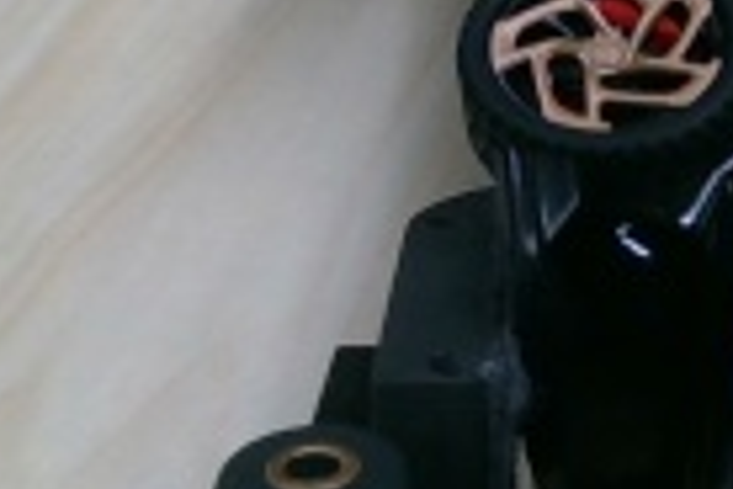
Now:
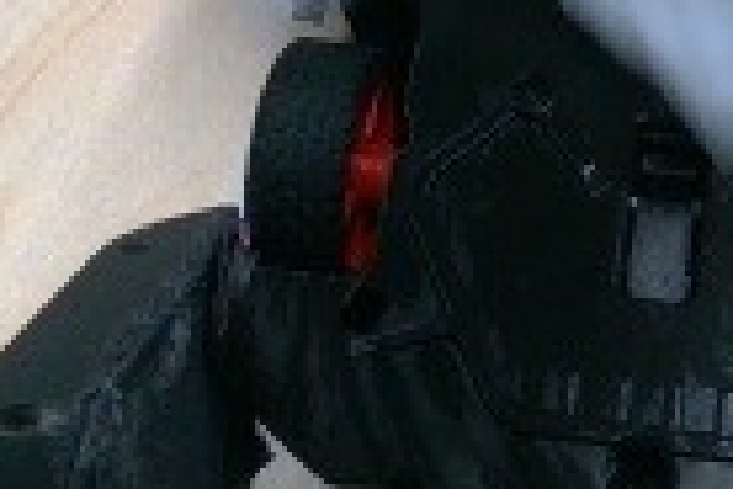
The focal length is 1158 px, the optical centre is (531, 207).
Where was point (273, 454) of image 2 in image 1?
out of view
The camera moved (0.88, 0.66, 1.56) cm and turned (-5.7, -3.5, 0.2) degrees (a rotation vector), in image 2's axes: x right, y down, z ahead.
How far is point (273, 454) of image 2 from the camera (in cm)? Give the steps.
Match in image 1: out of view, so can't triangulate
Depth by eye ≈ 11.5 cm
